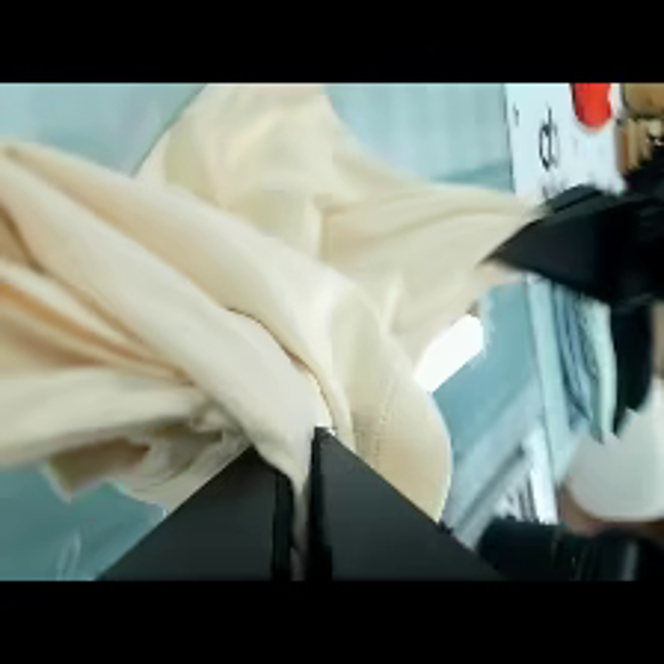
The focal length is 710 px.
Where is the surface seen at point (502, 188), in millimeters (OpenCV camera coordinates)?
(218, -176, 804)

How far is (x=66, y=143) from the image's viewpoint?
1.099 ft

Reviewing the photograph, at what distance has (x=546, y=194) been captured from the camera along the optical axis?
36.73 inches

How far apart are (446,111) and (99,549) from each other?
52.3 centimetres

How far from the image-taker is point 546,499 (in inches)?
33.69

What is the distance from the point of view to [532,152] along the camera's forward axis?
891 millimetres

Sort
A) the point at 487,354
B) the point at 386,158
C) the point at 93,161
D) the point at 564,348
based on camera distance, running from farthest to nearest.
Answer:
the point at 564,348 > the point at 487,354 > the point at 386,158 > the point at 93,161

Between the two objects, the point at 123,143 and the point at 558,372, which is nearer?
the point at 123,143

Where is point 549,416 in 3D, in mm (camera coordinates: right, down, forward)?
(302, 92, 894)

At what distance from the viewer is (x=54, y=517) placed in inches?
12.91

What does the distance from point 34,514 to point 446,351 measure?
17.00 inches

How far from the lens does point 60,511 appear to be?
33.1 cm

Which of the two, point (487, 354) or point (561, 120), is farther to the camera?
point (561, 120)

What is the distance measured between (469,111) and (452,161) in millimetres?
77

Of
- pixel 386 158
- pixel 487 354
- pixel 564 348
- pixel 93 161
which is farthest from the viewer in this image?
pixel 564 348

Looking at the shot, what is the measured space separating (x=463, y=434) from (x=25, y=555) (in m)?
0.463

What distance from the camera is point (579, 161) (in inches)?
41.99

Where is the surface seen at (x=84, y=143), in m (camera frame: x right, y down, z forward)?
(-0.108, -0.097, 0.343)

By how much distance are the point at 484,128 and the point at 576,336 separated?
37.2 cm

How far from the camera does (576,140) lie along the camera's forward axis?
3.475 feet

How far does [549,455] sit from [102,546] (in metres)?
0.673

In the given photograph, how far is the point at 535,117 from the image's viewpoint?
2.977ft

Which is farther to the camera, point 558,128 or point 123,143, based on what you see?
point 558,128
